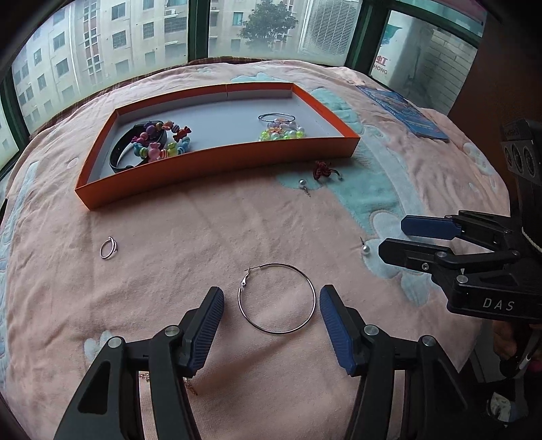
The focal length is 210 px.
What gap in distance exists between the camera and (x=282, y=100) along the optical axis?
297mm

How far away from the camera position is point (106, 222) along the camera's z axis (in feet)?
0.468

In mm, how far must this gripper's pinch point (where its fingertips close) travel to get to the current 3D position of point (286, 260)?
25

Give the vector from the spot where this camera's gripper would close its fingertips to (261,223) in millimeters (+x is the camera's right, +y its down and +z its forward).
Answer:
(-8, -44, 29)

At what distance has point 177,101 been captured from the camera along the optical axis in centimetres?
25.0

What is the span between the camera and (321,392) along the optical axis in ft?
0.316

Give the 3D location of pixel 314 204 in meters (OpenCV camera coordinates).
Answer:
(0.037, -0.027, 0.177)

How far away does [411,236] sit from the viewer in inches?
6.74

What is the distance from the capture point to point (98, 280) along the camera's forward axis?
116mm

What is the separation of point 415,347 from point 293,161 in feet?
0.628

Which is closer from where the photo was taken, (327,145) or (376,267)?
(376,267)

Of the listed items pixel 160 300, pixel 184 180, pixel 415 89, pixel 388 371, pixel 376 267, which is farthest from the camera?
pixel 415 89

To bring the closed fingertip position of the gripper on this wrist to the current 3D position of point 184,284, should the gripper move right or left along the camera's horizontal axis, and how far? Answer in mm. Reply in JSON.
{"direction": "left", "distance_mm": 58}

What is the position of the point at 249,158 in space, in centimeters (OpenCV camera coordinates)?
(-2.1, -7.1, 18.1)

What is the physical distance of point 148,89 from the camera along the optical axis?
312 millimetres

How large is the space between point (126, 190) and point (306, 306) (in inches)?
7.01

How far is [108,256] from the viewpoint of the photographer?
0.126m

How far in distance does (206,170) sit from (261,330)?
0.459 feet

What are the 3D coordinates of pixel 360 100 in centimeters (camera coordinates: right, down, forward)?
(20.5, -31.2, 37.3)

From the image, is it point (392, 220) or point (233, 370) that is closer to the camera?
point (233, 370)

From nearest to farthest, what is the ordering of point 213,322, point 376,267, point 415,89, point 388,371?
point 388,371
point 213,322
point 376,267
point 415,89

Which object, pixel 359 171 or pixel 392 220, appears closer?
pixel 392 220

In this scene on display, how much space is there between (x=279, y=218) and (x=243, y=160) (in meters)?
0.066

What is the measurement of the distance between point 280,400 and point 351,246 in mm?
124

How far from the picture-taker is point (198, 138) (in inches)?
8.36

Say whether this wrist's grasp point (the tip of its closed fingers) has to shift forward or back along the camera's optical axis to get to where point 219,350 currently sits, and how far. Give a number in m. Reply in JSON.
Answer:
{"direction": "back", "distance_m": 0.023}

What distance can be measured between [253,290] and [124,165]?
0.648ft
